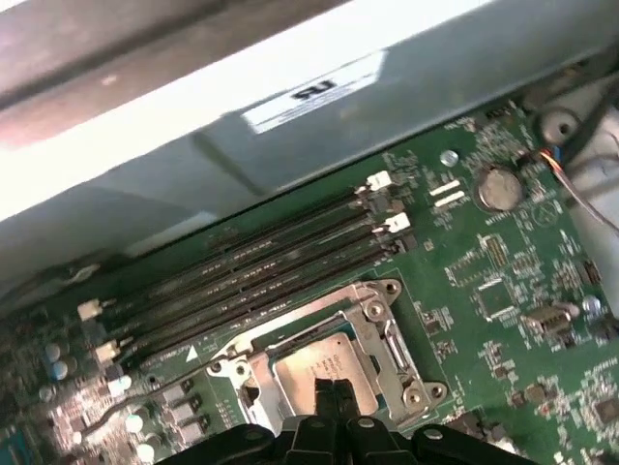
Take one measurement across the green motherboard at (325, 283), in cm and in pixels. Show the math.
Actual size: about 25.3 cm
Opposite edges: (85, 283), (600, 283)
Size in pixels = 600 - 85 = 515 px
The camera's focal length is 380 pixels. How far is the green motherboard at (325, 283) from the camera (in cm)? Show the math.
Distance from the camera = focal length * actual size / size in pixels = 380 * 25.3 / 515 = 18.7 cm
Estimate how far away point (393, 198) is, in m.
0.19
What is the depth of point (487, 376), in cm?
18.8
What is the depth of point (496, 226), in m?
0.19
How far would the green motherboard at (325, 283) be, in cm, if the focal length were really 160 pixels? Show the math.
Distance from the camera = focal length * actual size / size in pixels = 160 * 25.3 / 515 = 7.9 cm
